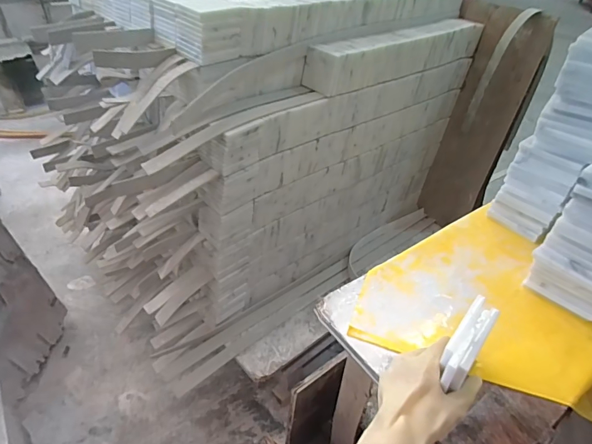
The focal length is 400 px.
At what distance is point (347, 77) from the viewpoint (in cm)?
100.6

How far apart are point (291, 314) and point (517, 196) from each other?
752 millimetres

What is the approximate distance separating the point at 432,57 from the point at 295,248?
28.36 inches

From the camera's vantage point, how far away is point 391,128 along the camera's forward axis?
4.079 ft

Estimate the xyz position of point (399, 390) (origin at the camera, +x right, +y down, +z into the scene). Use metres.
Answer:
(0.115, 0.188, 0.441)

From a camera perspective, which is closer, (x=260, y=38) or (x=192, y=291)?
(x=260, y=38)

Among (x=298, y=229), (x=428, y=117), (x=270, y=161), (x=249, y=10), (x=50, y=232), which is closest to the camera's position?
(x=249, y=10)

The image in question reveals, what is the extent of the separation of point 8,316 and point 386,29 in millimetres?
1450

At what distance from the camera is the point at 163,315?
3.417 ft

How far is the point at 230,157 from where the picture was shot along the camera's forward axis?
2.900 feet

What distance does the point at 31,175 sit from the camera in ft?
7.583

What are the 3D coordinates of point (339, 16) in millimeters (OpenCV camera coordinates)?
(114, -537, 1032)

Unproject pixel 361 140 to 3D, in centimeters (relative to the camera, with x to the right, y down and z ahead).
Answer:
(19.4, -24.2, 117.4)

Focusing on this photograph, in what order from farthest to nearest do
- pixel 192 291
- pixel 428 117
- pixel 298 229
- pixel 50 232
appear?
pixel 50 232, pixel 428 117, pixel 298 229, pixel 192 291

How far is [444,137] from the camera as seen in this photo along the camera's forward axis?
58.78 inches

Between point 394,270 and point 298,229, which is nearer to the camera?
point 394,270

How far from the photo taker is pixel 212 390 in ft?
4.213

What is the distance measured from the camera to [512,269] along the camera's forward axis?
2.212 feet

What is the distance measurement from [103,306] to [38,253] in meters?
0.501

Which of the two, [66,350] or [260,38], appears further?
[66,350]

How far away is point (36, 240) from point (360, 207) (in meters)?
1.504

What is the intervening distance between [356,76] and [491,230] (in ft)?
1.709

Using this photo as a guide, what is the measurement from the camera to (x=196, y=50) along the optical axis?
83.9 cm
